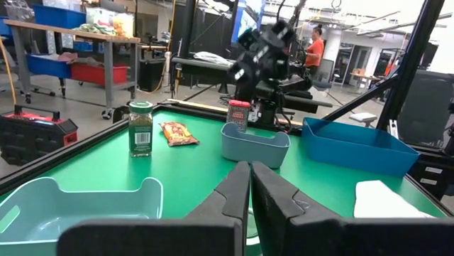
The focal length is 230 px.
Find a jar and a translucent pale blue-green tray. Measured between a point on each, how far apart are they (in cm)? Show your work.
Jar: at (140, 107), depth ≈ 44.7 cm
Translucent pale blue-green tray: at (41, 209), depth ≈ 27.3 cm
Gap across the image ≈ 14.9 cm
Depth gap = 44.7 - 27.3 = 17.4 cm
Straight-line distance = sqrt(gap across the image^2 + depth gap^2) = sqrt(14.9^2 + 17.4^2) = 22.9 cm
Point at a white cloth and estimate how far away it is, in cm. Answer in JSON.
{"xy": [379, 203], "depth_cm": 40.6}
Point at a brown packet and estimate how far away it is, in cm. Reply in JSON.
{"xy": [179, 136], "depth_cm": 57.9}
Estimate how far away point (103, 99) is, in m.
3.60
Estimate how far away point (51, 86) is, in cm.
375.2
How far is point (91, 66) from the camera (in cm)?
290.0
